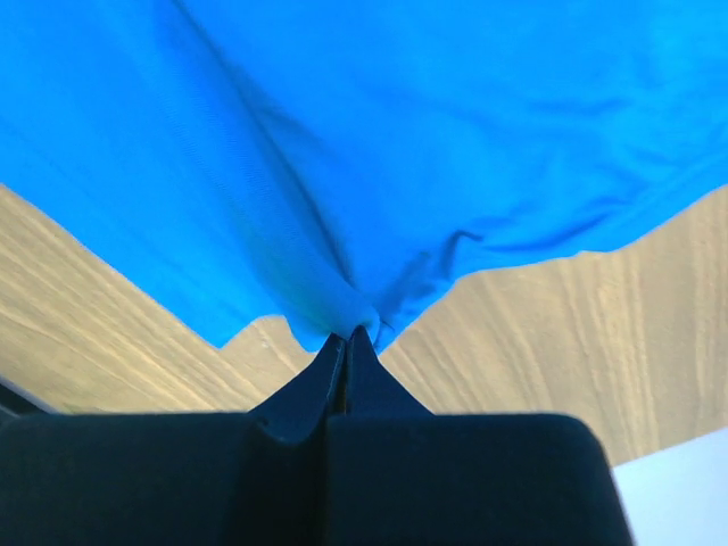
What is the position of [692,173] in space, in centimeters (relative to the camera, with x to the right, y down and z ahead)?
(14.8, -4.6, 20.1)

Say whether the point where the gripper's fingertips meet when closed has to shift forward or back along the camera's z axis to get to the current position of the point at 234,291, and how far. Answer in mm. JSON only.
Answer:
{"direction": "forward", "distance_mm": 51}

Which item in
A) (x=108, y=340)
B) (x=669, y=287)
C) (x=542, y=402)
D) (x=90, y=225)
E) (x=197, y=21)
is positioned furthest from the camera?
(x=542, y=402)

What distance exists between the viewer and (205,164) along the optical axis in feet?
0.525

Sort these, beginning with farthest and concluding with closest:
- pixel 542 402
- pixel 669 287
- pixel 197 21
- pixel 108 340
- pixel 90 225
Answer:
pixel 542 402
pixel 669 287
pixel 108 340
pixel 90 225
pixel 197 21

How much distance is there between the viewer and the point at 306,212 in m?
0.183

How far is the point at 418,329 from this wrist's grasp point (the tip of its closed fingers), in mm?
101

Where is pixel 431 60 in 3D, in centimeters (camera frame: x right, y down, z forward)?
(2.3, -7.7, 15.9)

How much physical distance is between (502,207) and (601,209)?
0.047 metres

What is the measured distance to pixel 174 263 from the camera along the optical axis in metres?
0.189

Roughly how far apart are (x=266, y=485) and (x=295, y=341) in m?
0.198

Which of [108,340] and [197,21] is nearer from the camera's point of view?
[197,21]

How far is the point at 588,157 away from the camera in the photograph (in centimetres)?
18.8

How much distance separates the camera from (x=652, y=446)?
36.0 centimetres

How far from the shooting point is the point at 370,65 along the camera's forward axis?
6.22 inches

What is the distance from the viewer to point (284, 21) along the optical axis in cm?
14.6

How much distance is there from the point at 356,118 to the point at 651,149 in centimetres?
13.0

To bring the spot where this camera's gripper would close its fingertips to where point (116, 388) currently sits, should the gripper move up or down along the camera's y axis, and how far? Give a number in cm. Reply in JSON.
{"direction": "down", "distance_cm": 4.2}

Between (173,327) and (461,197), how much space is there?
15.2 cm

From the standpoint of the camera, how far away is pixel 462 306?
0.238 metres

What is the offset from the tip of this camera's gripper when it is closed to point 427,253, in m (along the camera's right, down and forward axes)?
(0.034, -0.030, 0.058)

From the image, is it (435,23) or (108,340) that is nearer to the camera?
(435,23)

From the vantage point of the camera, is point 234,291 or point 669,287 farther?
point 669,287

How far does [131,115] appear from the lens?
0.150 m

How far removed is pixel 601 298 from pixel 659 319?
0.162 ft

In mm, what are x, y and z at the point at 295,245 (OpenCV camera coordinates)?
(-29, -12, 180)

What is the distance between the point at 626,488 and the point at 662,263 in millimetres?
267
